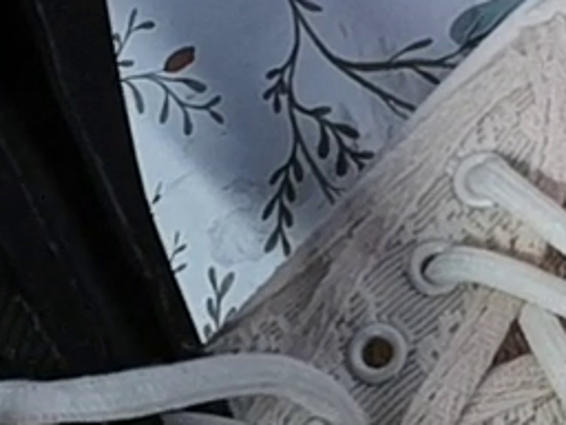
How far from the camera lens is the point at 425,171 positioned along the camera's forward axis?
0.379ft

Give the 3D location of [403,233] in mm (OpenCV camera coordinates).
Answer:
(18, 3, 113)

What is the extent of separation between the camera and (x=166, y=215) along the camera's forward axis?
0.678ft

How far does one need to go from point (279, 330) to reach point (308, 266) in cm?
1.1

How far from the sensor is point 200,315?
19.3 centimetres

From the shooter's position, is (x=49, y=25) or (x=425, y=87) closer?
(x=49, y=25)

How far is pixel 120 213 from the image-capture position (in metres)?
0.10

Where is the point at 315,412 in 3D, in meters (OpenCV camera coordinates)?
(0.004, 0.025, 0.093)

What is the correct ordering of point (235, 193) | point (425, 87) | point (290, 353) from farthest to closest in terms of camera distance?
point (235, 193) → point (425, 87) → point (290, 353)

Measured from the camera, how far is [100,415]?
80mm

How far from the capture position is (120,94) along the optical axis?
11.0 cm

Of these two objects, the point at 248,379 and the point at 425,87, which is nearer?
the point at 248,379

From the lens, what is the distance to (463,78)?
122 millimetres

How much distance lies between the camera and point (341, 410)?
0.09 m

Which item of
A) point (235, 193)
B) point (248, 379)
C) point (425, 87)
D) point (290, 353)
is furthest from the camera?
point (235, 193)

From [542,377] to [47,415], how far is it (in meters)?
0.07

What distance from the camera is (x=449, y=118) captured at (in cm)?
11.7

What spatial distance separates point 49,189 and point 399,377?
5.4cm

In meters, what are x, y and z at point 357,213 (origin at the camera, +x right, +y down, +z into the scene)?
(0.012, 0.000, 0.119)

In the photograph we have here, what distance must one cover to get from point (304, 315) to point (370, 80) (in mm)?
88

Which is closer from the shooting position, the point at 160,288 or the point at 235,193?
the point at 160,288

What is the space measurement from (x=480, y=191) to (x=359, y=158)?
0.244ft

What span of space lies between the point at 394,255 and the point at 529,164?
0.080 ft
